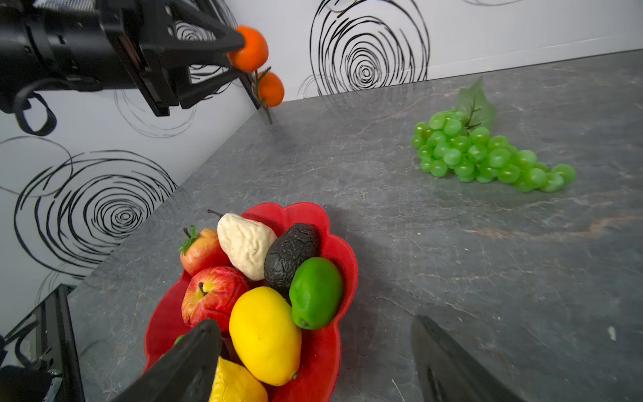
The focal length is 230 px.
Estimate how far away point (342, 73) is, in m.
0.614
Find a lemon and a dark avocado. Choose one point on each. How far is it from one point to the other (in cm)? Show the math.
Lemon: pixel (264, 331), depth ≈ 19.4 cm
Dark avocado: pixel (298, 246), depth ≈ 24.9 cm
Gap across the image ≈ 6.3 cm
Depth gap = 24.9 - 19.4 = 5.5 cm
Straight-line distance = sqrt(gap across the image^2 + depth gap^2) = sqrt(6.3^2 + 5.5^2) = 8.4 cm
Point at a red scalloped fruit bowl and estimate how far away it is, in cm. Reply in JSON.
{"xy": [313, 386], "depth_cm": 18.1}
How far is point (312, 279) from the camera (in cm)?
20.2
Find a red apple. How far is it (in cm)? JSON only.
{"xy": [215, 288], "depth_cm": 24.5}
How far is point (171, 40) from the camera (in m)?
0.188
